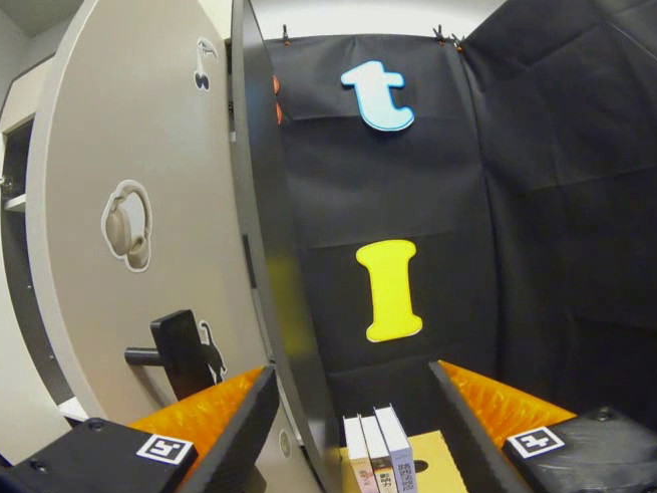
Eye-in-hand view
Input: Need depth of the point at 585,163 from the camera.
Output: Approximately 514 millimeters.
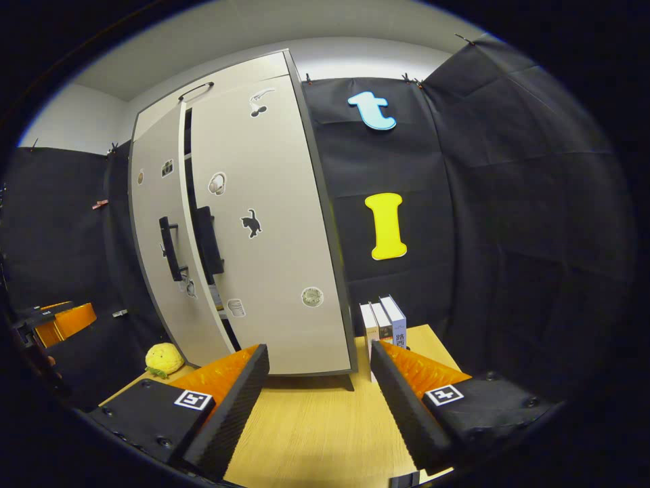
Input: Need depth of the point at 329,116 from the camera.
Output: Approximately 771 millimeters.
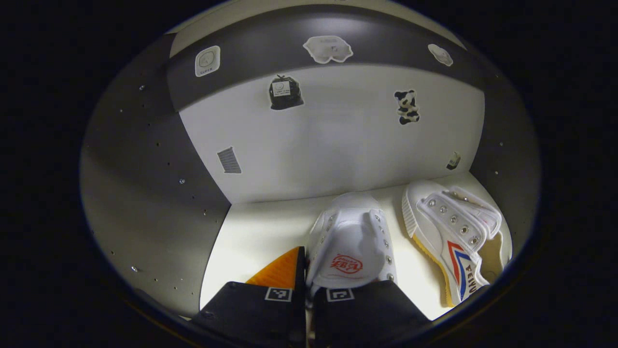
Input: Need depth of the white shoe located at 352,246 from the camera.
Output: Approximately 106 millimeters.
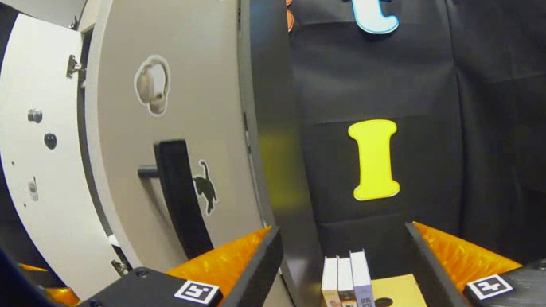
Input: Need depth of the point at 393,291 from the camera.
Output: Approximately 615 millimeters.
